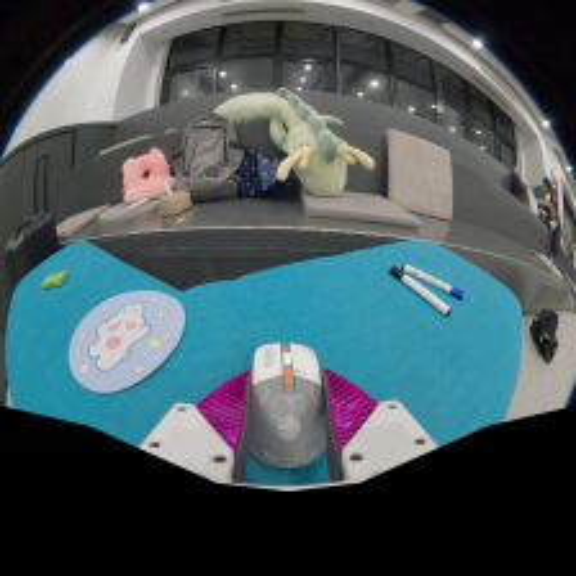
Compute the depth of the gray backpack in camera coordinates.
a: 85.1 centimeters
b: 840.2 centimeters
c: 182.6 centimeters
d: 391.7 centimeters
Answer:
a
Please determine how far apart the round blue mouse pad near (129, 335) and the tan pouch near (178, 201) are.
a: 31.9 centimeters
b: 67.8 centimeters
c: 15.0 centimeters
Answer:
b
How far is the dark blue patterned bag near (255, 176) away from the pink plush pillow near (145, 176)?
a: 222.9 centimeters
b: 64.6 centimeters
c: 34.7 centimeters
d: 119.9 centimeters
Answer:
b
